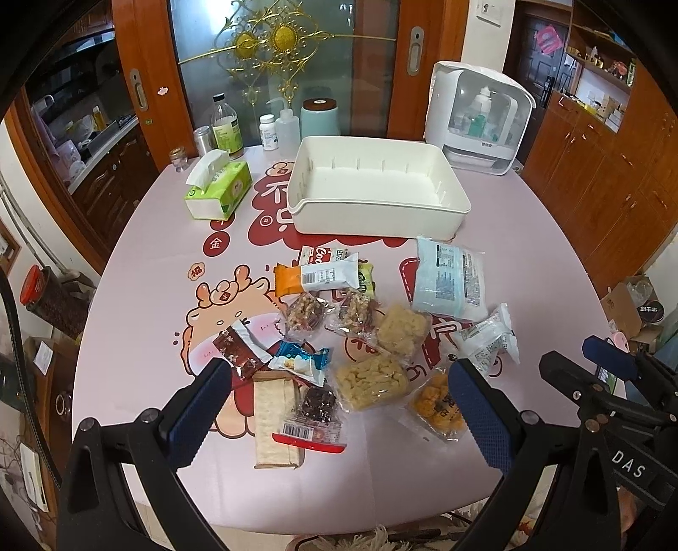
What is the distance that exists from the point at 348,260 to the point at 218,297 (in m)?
0.21

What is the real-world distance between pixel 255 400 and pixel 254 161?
0.59m

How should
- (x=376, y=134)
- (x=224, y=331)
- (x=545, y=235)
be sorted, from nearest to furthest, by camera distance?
(x=224, y=331), (x=545, y=235), (x=376, y=134)

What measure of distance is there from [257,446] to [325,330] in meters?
0.18

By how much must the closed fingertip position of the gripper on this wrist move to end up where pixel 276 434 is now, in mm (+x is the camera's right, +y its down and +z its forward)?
(-70, 135, 131)

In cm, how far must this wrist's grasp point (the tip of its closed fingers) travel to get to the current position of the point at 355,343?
22.9

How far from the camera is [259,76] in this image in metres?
0.52

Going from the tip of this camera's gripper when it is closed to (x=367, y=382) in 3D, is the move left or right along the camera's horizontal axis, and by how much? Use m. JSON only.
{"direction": "right", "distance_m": 0.036}

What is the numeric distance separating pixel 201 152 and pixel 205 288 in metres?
0.45

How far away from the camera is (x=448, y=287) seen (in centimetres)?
37.3

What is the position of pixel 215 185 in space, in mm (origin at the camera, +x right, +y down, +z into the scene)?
(-241, -202, 448)

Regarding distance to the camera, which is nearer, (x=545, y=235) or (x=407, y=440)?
(x=407, y=440)

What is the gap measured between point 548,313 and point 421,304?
11.17 inches

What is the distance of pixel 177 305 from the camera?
14.93 inches

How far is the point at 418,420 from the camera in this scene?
0.887 ft

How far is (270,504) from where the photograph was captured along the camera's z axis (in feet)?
0.76

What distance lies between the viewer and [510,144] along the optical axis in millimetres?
515

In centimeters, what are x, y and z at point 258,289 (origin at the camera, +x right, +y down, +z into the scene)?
(-12.4, 0.3, 40.0)

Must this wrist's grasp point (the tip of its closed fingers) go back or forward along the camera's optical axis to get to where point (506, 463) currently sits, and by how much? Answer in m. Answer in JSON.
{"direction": "back", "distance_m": 0.077}

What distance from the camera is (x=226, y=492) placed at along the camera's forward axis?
233 millimetres

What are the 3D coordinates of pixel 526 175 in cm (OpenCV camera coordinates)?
(174.5, -103.5, 177.7)

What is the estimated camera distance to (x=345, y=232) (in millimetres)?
449

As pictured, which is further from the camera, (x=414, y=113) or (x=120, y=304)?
(x=414, y=113)

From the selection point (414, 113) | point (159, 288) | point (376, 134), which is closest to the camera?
point (159, 288)

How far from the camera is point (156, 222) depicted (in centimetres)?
49.7

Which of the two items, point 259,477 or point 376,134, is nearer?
point 259,477

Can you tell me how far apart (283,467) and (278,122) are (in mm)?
700
